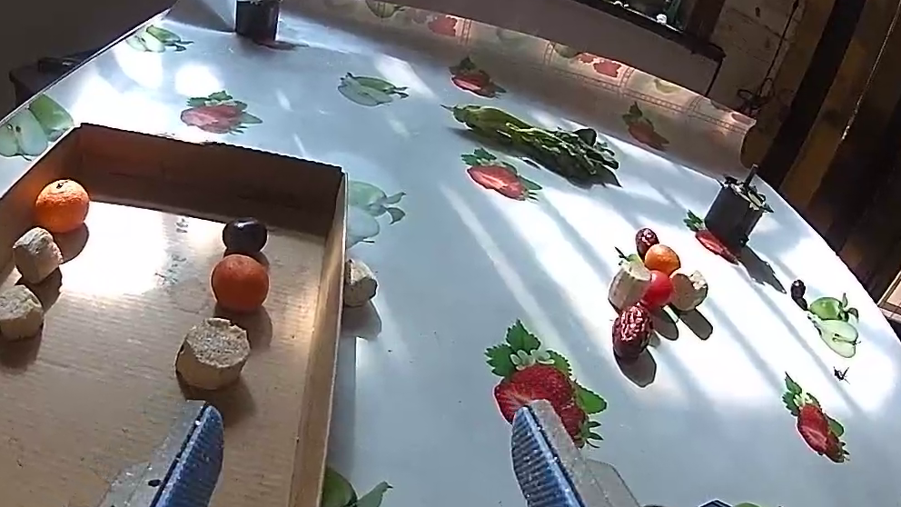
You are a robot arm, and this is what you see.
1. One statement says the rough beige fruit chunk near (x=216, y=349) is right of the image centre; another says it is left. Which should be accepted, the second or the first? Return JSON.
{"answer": "the second"}
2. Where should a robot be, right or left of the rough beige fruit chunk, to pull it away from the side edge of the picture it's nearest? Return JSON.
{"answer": "right"}
